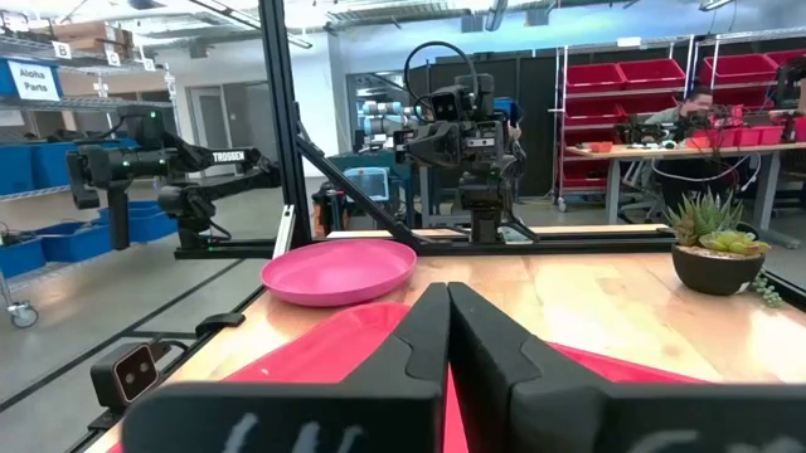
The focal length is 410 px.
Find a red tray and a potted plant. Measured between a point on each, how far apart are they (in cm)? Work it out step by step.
Red tray: pixel (317, 359), depth ≈ 42.0 cm
Potted plant: pixel (718, 252), depth ≈ 52.5 cm
Gap across the image ≈ 50.8 cm
Depth gap = 52.5 − 42.0 = 10.5 cm
Total distance = √(gap across the image² + depth gap²) = √(50.8² + 10.5²) = 51.9 cm
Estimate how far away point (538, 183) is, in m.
4.452
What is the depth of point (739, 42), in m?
3.626
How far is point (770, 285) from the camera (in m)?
0.530
